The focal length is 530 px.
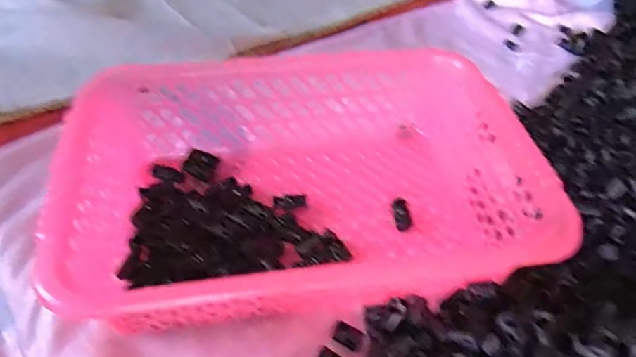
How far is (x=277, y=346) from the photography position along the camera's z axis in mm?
324

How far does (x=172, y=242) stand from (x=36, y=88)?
0.31 meters

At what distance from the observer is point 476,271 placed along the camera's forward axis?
0.37m

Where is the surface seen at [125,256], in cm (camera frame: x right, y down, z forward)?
(-12.8, 5.2, 35.5)

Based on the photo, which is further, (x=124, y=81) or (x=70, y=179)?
(x=124, y=81)

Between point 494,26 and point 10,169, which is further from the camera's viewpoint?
point 494,26

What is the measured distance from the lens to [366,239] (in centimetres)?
38.9

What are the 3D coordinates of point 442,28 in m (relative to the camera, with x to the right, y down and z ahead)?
(0.149, -0.179, 0.635)

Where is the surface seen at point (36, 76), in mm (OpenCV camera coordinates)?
(-293, -107, 556)

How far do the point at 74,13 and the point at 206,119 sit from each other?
0.24 metres

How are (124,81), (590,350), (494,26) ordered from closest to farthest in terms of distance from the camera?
(590,350) < (124,81) < (494,26)

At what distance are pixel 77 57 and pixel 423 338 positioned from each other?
0.46 meters

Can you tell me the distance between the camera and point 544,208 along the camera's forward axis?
334mm

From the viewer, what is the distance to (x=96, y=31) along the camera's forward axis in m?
0.56

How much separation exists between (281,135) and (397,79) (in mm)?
108

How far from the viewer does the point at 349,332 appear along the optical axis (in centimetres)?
32.9

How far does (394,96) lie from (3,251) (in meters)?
0.32

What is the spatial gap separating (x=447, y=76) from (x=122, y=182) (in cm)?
26.7

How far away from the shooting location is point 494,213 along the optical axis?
1.246ft

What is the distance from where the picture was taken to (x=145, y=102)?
0.41m

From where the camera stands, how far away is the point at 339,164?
0.44 metres

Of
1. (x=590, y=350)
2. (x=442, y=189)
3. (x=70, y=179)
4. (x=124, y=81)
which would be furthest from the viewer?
(x=442, y=189)
